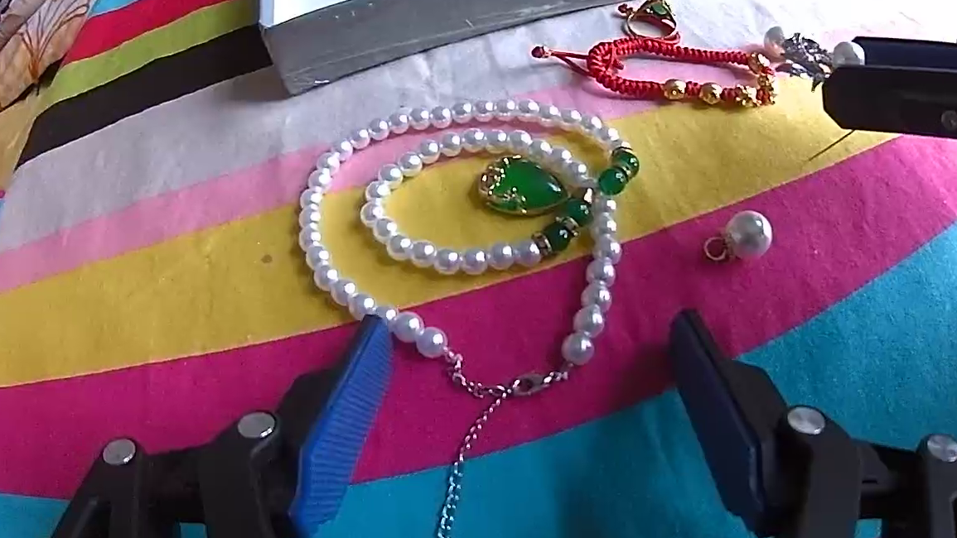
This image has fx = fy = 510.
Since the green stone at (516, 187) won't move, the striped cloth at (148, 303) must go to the right in the image to meet it.
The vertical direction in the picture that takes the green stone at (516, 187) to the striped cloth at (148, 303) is down.
